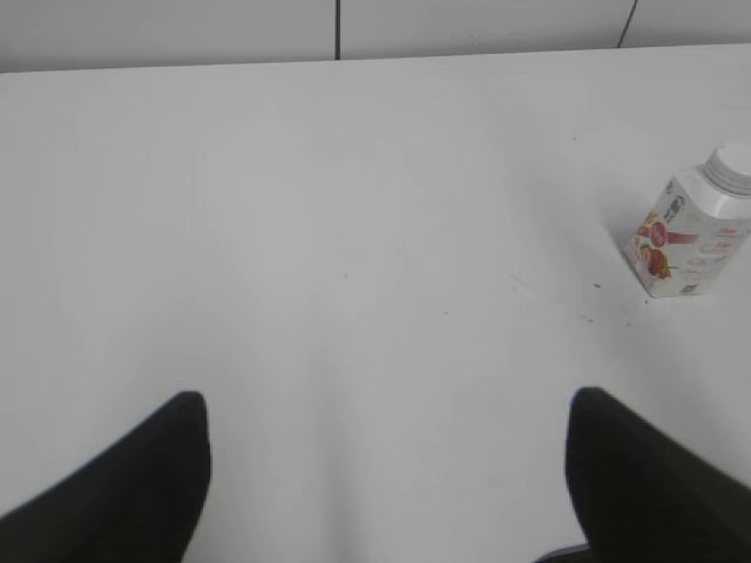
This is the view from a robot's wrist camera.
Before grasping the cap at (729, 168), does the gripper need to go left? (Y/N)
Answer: N
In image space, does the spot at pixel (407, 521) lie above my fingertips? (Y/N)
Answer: N.
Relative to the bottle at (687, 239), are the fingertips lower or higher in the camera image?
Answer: The fingertips are lower in the camera image.
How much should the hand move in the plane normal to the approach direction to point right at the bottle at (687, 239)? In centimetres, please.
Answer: Shift 20.3 centimetres right and 5.0 centimetres down.
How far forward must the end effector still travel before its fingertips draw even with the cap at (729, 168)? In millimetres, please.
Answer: 258 millimetres ahead.
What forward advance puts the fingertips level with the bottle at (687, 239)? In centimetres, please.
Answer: Roughly 27.0 centimetres.
